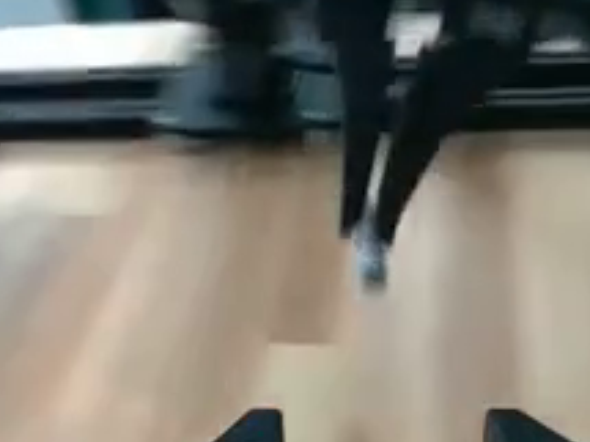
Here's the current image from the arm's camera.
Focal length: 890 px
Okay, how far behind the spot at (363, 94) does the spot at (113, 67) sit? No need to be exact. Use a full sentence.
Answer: Measured from the camera, the spot at (113, 67) sits behind the spot at (363, 94) by 422 millimetres.
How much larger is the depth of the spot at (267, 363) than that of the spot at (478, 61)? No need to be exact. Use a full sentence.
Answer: The spot at (267, 363) sits deeper in the scene than the spot at (478, 61), by 187 millimetres.
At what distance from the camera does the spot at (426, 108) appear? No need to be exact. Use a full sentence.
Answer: The spot at (426, 108) has a depth from the camera of 287 millimetres.
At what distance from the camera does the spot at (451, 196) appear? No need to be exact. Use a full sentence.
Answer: The z-distance from the camera to the spot at (451, 196) is 559 millimetres.
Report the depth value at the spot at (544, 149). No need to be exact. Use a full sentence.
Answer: In this image, the depth of the spot at (544, 149) is roughly 587 millimetres.
